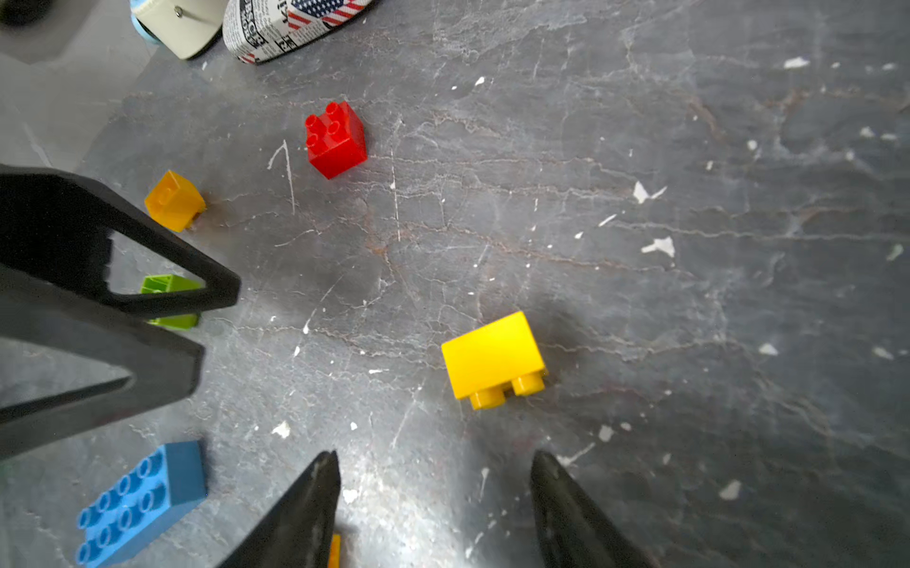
If the red brick near (334, 137) were knocked directly away from the yellow brick near (492, 362), would it slide toward the right or left edge of the picture? left
After swapping the positions of the yellow brick near (492, 362) and the red brick near (334, 137) in an editor, which side of the yellow brick near (492, 362) is the red brick near (334, 137) on, left or right? right
Is the claim 'the red brick near (334, 137) is nearer the camera than the yellow brick near (492, 362)' true? no
